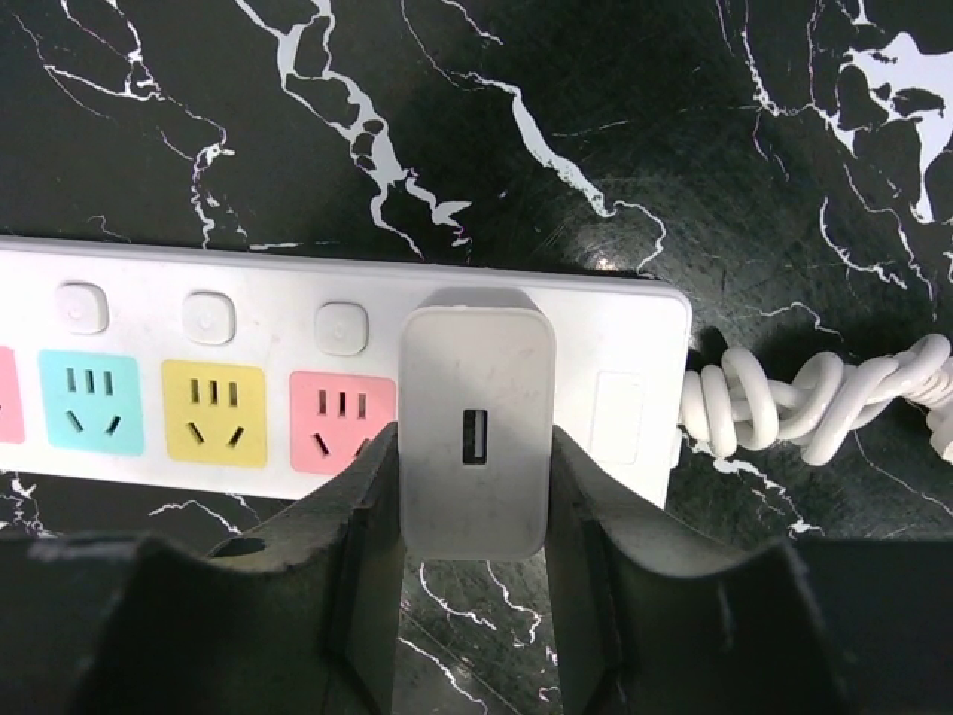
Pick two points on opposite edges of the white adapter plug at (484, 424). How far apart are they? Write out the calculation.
True size ≈ 3.2 cm
Edge pixels: (399, 424), (551, 424)
Apparent size = 551 - 399 = 152 px
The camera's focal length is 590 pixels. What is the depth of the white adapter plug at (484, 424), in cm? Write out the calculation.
Depth = focal length · true size / apparent size = 590 · 3.2 / 152 = 12.4 cm
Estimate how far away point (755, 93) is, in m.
0.178
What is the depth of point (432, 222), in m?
0.195
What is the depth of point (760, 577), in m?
0.039
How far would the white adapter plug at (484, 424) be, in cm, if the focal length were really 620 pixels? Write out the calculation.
Depth = focal length · true size / apparent size = 620 · 3.2 / 152 = 13.1 cm
